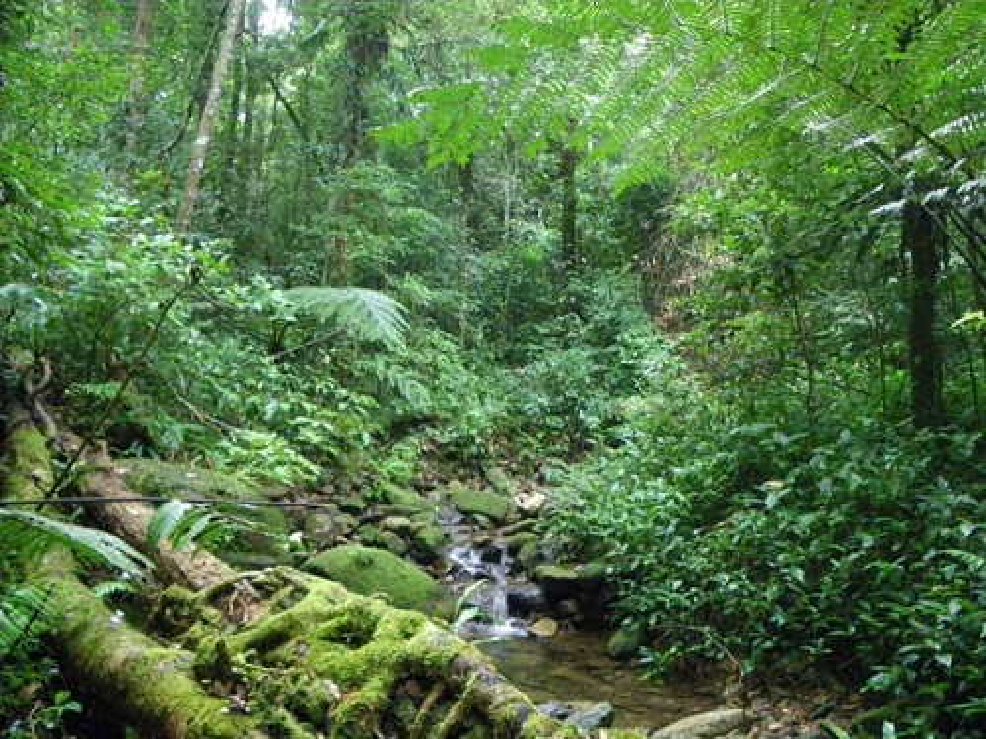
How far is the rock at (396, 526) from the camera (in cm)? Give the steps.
Opposite edges: (380, 520), (412, 531)
Physical span ~ 33.2 cm
Span in pixels = sqrt((412 - 380)**2 + (531 - 520)**2) = 34 px
Focal length ~ 760 px
Depth = focal length * physical span / span in pixels = 760 * 33.2 / 34 = 742.1 cm
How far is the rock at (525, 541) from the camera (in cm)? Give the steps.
Opposite edges: (507, 548), (539, 536)
Physical span ~ 35.6 cm
Span in pixels = sqrt((539 - 507)**2 + (548 - 536)**2) = 34 px
Depth = focal length * physical span / span in pixels = 760 * 35.6 / 34 = 795.8 cm
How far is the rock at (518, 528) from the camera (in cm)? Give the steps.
Opposite edges: (501, 532), (537, 521)
Physical span ~ 42.3 cm
Span in pixels = sqrt((537 - 501)**2 + (532 - 521)**2) = 38 px
Depth = focal length * physical span / span in pixels = 760 * 42.3 / 38 = 846.0 cm
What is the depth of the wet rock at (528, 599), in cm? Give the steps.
Opposite edges: (506, 599), (546, 599)
Physical span ~ 34.9 cm
Span in pixels = 546 - 506 = 40 px
Depth = focal length * physical span / span in pixels = 760 * 34.9 / 40 = 663.1 cm
